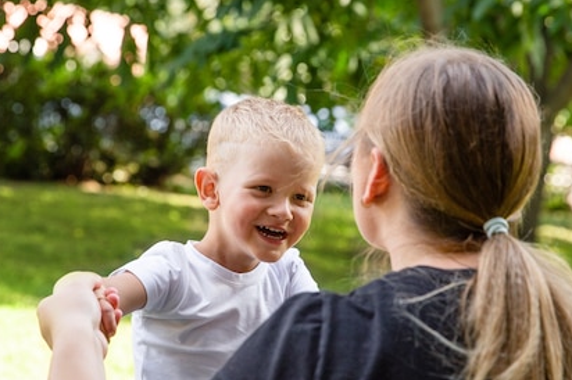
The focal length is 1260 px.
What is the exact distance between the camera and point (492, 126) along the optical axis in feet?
5.83

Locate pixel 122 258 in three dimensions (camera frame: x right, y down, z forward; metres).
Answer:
(-1.51, 0.63, 11.58)

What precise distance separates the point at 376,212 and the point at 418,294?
20cm

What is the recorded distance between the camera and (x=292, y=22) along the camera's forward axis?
33.1ft

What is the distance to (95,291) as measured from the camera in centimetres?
201

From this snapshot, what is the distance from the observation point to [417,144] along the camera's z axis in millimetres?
1785

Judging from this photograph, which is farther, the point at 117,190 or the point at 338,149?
the point at 117,190

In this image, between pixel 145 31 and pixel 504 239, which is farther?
pixel 145 31

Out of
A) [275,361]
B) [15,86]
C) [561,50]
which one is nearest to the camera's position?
[275,361]

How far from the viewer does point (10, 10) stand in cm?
1098

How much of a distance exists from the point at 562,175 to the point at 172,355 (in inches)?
1194

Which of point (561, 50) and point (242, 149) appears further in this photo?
point (561, 50)

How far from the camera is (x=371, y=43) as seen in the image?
10.5m

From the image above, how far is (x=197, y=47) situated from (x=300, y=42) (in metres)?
0.89

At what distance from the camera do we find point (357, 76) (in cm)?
1002

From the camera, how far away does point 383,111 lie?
1.83 m

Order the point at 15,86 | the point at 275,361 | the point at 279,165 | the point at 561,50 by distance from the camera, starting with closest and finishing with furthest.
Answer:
the point at 275,361, the point at 279,165, the point at 561,50, the point at 15,86

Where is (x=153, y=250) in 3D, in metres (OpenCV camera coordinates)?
(-0.28, 0.13, 2.62)

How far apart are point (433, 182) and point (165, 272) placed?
898mm

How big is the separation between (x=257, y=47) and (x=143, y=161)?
374 inches

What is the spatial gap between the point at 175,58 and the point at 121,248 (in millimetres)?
2205

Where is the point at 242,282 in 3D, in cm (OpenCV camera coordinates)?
(-9, 20, 268)

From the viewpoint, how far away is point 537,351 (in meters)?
1.70
